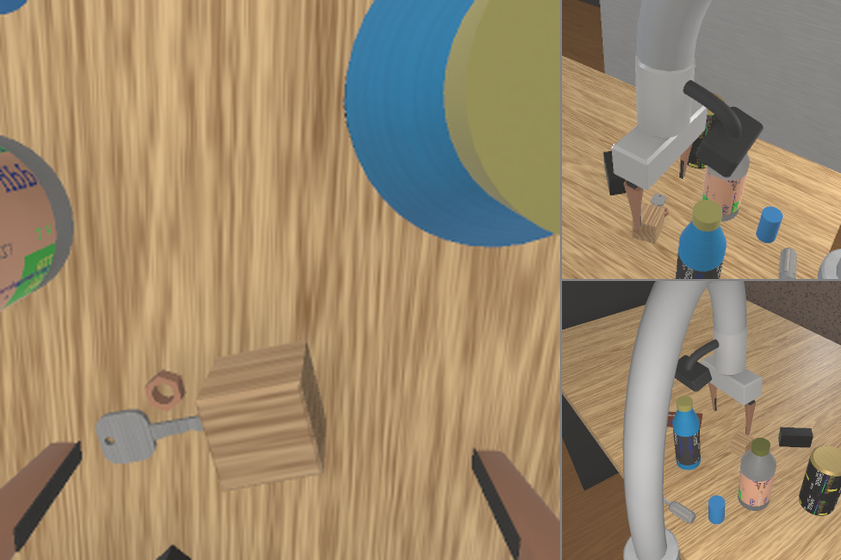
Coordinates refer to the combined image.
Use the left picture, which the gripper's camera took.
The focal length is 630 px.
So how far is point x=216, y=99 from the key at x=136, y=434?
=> About 131mm.
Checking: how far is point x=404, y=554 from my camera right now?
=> About 257mm.
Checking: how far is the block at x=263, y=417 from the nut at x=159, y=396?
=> About 59mm.
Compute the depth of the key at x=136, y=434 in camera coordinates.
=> About 250mm.
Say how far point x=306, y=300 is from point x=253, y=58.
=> About 86mm.
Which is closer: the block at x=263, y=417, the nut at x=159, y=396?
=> The block.
